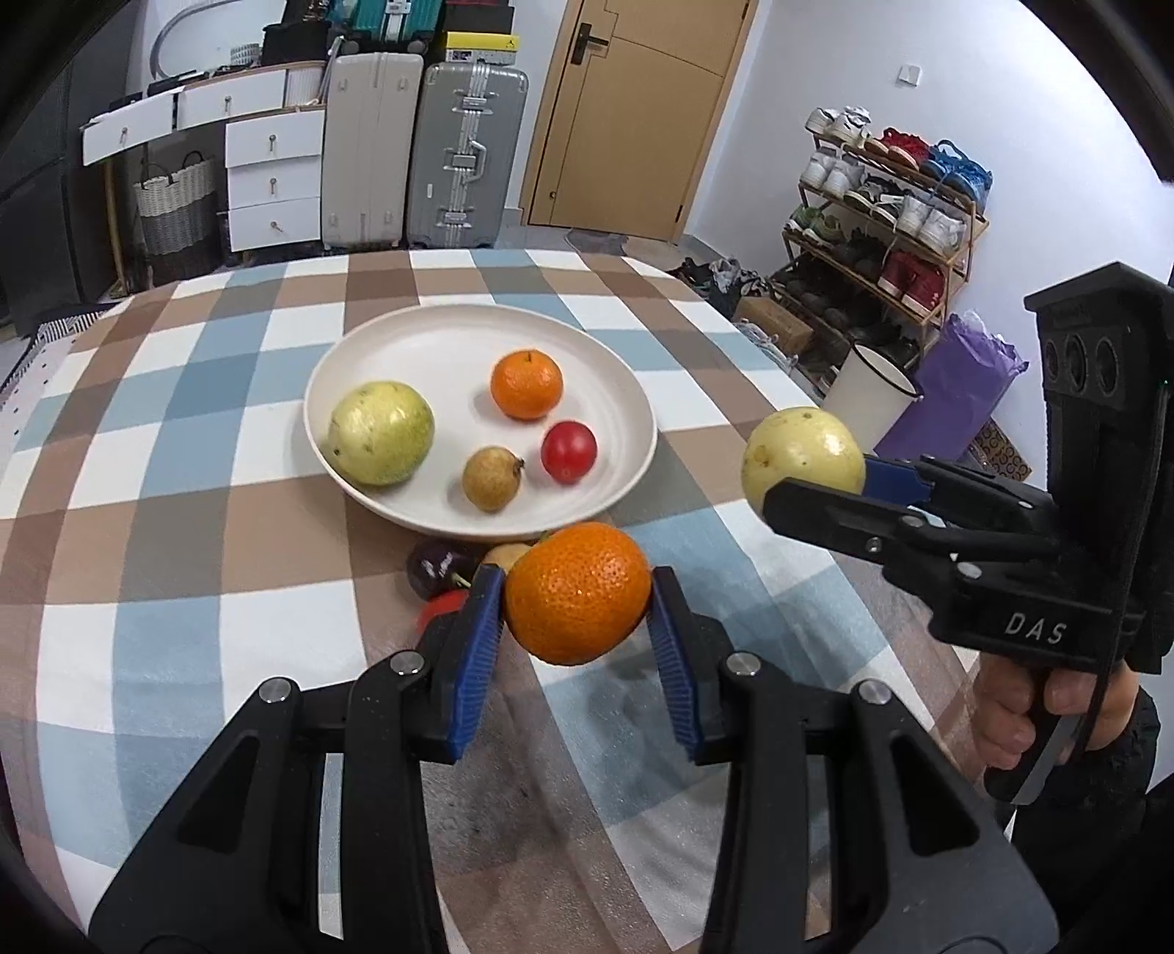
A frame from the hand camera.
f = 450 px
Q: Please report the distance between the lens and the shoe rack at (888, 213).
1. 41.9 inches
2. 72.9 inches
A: 1.
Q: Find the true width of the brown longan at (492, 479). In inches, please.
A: 1.2 inches
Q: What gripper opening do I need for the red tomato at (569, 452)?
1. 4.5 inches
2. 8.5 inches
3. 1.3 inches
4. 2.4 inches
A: 3.
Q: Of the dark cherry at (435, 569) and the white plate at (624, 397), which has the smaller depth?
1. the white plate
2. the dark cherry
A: 2.
